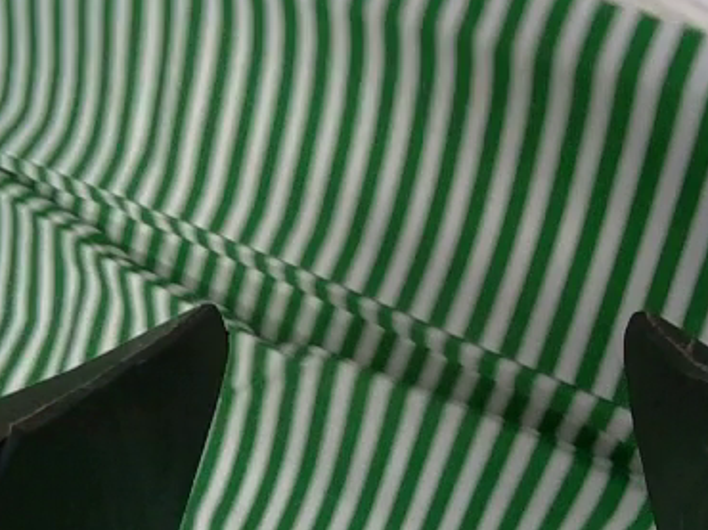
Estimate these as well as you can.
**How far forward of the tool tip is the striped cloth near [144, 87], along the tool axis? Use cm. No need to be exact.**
9 centimeters

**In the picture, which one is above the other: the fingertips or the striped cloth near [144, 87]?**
the striped cloth near [144, 87]

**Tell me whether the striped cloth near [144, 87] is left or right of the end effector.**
left

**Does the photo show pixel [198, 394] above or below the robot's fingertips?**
below

